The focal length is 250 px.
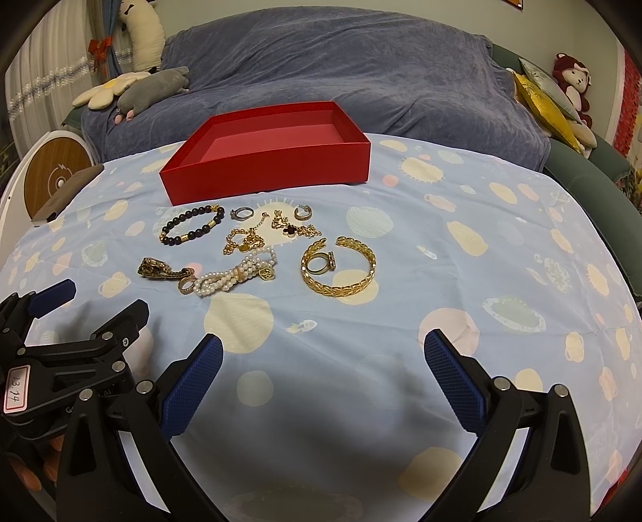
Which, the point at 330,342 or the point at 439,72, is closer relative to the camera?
the point at 330,342

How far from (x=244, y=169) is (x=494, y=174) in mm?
391

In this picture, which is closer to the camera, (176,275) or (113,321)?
(113,321)

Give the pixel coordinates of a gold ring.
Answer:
[319, 265]

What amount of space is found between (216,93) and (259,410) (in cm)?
116.5

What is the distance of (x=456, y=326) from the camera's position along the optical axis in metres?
0.157

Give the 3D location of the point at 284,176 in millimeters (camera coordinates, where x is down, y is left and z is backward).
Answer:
(-92, 40, -256)

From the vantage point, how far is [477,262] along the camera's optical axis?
0.647ft

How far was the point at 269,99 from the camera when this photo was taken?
0.722m

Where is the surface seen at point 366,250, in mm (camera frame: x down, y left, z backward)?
(-9, -39, -209)

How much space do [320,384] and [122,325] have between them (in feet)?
0.400

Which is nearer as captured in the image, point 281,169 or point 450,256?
point 450,256

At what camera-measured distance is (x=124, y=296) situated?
0.170 metres

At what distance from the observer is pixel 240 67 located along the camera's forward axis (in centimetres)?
92.5

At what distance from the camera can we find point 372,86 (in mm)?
769

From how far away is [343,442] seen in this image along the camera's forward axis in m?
0.109

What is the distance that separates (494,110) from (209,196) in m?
1.168

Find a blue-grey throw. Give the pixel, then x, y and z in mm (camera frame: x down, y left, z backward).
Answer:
(341, 60), at (-936, -96, -874)

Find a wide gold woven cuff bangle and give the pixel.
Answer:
[339, 267]

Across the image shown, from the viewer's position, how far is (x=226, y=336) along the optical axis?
0.502 ft
